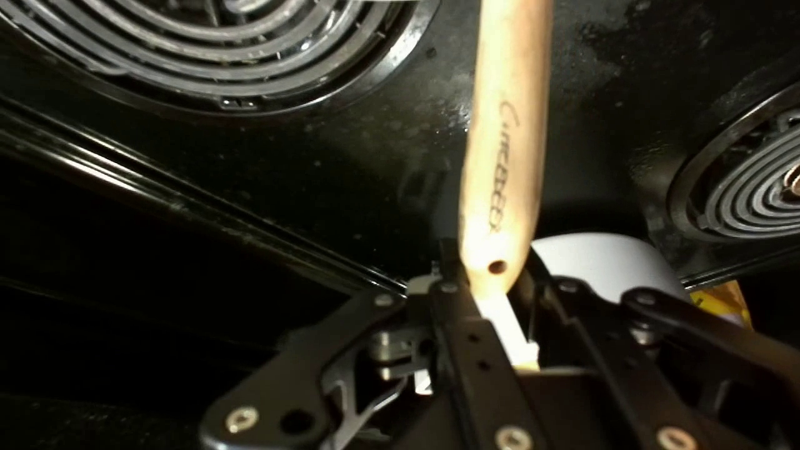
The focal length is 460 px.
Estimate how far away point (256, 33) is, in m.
0.224
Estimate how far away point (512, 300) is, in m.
0.164
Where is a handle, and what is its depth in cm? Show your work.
Location: (504, 163)
Edge pixels: (467, 146), (543, 153)
Apparent size = sqrt((543 - 467)^2 + (153 - 146)^2) = 76 px
True size: about 2.3 cm
Distance = focal length * true size / apparent size = 460 * 2.3 / 76 = 13.9 cm
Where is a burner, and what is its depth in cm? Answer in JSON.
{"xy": [229, 57], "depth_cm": 23.4}
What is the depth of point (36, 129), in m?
0.270
